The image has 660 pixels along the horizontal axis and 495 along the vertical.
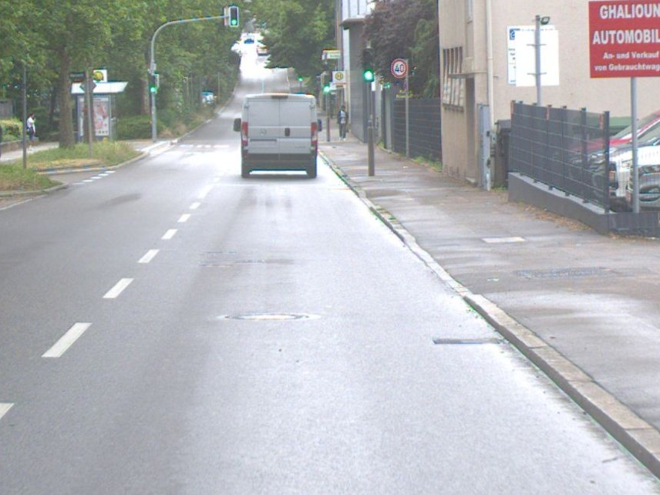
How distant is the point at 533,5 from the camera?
55.4 m

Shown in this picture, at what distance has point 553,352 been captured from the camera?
17539mm

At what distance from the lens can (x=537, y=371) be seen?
55.6ft

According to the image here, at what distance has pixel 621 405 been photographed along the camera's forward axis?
1415 cm

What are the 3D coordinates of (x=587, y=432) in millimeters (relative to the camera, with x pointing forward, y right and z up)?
(13475, 1309, -931)

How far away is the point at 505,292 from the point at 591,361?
7.66 m

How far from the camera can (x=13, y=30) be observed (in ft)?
184

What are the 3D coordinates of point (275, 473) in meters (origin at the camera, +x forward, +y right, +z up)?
(12.00, -0.25, -1.02)

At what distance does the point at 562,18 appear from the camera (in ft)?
158

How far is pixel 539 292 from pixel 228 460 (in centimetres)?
1184

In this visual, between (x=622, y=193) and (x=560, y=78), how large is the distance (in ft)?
44.8

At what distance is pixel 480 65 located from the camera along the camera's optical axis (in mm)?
61790

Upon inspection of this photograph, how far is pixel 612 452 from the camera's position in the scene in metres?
12.6

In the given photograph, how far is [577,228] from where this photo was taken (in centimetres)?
3538

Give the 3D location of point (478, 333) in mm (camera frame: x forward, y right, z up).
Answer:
(19903, 1119, -643)
